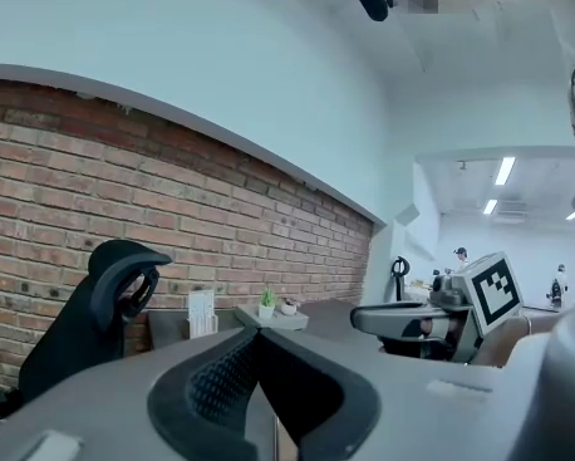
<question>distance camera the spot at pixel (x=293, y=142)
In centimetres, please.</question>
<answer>77.7 centimetres</answer>
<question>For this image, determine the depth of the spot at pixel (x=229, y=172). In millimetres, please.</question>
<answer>722 millimetres</answer>
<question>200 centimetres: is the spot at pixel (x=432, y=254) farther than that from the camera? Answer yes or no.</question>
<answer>yes</answer>
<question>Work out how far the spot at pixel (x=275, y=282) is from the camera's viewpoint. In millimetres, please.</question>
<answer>923 millimetres</answer>
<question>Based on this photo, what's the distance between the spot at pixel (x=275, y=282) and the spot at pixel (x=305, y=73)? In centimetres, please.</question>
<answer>107.8 centimetres</answer>
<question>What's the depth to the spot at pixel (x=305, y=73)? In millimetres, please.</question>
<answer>831 millimetres</answer>
